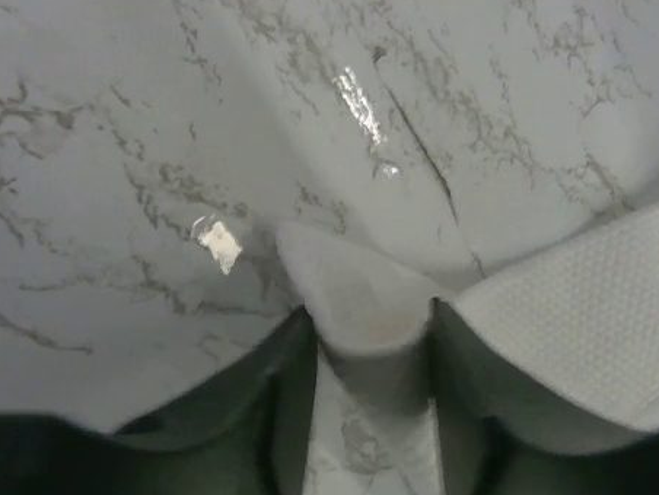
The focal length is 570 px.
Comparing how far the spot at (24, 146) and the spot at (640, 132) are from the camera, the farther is the spot at (640, 132).
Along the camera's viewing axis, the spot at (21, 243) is 0.129 m out.
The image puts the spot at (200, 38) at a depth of 0.145 m.
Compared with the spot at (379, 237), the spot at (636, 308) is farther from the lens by 0.035 m.
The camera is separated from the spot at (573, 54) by 0.218 m.
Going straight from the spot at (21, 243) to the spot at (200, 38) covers 0.064 m.
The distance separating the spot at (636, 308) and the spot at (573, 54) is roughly 0.103 m.
